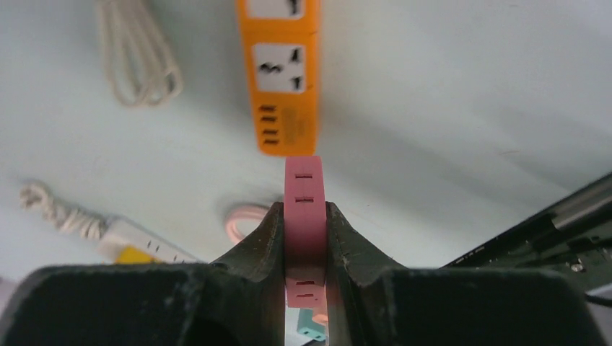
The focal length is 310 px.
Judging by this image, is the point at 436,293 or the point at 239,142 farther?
the point at 239,142

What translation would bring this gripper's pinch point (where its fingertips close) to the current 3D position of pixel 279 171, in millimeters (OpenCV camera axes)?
(-29, -20, 171)

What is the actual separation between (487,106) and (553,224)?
0.161 meters

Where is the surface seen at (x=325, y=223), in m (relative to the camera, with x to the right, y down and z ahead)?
(0.007, 0.019, 0.119)

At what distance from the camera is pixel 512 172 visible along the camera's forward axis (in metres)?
0.273

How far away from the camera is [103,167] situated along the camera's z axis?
0.365 meters

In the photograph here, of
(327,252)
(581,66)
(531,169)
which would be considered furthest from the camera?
(531,169)

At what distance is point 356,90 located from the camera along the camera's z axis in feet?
0.807

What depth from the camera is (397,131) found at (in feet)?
0.869

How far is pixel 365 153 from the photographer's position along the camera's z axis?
0.285 m

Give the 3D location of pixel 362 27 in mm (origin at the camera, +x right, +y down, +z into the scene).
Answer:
(37, -102, 213)

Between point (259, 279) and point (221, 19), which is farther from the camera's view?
point (221, 19)

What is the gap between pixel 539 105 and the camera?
0.229 metres

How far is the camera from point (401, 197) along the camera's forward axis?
31.7cm

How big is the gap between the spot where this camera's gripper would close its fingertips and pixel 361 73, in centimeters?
13.4

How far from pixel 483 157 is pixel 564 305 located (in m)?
0.268

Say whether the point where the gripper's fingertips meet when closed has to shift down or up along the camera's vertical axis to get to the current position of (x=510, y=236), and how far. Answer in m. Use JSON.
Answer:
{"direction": "down", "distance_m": 0.049}

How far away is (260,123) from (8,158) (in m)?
0.368

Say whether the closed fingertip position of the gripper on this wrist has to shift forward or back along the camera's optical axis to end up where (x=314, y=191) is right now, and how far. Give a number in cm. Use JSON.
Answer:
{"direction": "back", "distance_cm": 2.2}

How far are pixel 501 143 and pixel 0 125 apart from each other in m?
0.516

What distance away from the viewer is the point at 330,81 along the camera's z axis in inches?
9.60

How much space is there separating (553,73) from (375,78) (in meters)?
0.121

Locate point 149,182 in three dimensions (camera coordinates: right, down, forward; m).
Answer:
(-0.191, 0.010, 0.370)

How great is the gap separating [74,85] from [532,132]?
404 millimetres

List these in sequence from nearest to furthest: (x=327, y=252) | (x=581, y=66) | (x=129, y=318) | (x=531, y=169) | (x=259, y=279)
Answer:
(x=129, y=318) < (x=259, y=279) < (x=327, y=252) < (x=581, y=66) < (x=531, y=169)

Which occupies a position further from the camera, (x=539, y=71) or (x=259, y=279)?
(x=539, y=71)

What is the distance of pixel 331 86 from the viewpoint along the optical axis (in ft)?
0.812
